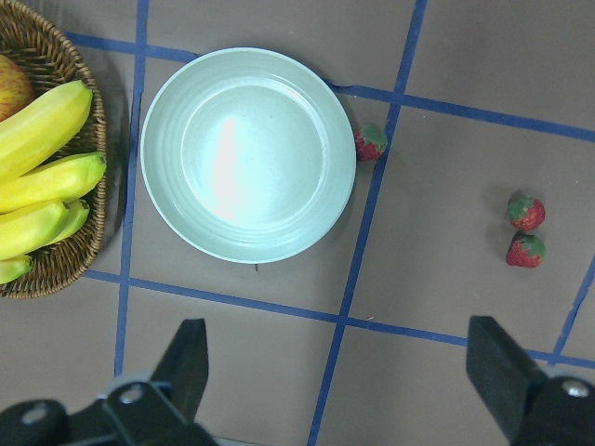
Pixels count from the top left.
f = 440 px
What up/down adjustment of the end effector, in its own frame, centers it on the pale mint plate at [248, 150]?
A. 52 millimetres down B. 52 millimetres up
B
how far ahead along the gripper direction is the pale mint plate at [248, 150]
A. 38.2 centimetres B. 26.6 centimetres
B
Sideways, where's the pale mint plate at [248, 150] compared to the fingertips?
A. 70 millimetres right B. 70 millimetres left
B
